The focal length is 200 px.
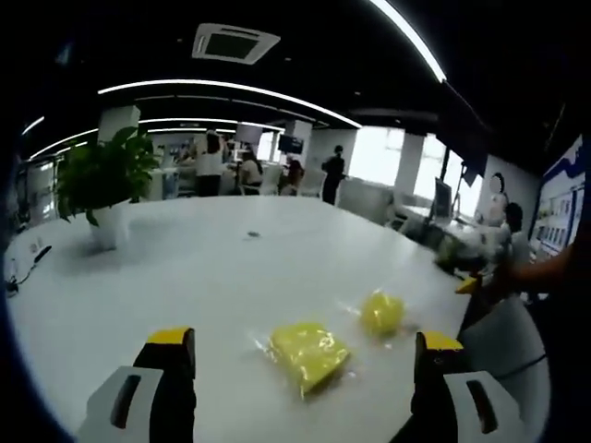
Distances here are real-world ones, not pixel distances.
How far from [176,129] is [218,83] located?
10.154ft

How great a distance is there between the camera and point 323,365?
192 mm

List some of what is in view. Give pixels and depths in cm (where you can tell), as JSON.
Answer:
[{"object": "squarish block", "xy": [309, 353], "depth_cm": 20.4}, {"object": "rounder block", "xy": [381, 312], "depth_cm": 29.5}, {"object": "white table", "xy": [231, 277], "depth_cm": 37.7}, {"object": "potted plant", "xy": [106, 175]}]

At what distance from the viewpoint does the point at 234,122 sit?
206.69 inches

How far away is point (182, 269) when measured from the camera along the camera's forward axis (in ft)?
1.174

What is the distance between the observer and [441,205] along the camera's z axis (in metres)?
0.876

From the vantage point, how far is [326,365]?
0.632 ft

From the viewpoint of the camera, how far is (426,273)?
54.5 centimetres

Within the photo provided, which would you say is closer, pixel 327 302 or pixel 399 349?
pixel 399 349

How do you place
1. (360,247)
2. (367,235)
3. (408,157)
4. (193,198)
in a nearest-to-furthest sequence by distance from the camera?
(360,247) < (367,235) < (193,198) < (408,157)

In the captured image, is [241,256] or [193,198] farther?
[193,198]

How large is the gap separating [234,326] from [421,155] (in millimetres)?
5222

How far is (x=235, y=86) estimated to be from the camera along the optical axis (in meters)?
2.729

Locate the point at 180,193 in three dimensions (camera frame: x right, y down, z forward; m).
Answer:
(-1.971, -0.745, 2.567)

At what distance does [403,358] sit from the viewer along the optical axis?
0.243 metres

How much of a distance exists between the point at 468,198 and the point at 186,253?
4637 mm

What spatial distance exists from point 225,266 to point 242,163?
3045 millimetres

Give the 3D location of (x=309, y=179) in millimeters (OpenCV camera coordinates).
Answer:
(69, -972, 3018)
